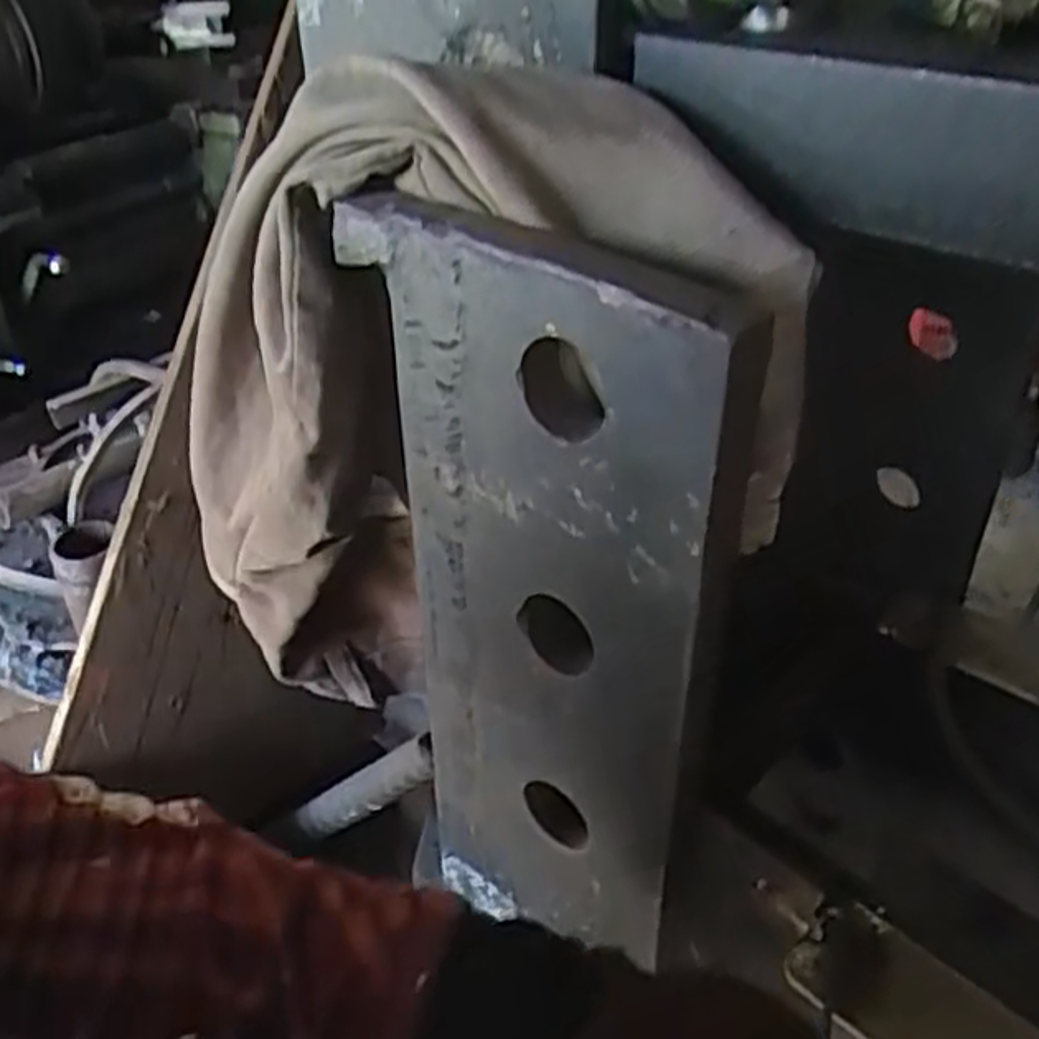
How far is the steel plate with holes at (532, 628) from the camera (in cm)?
35.6
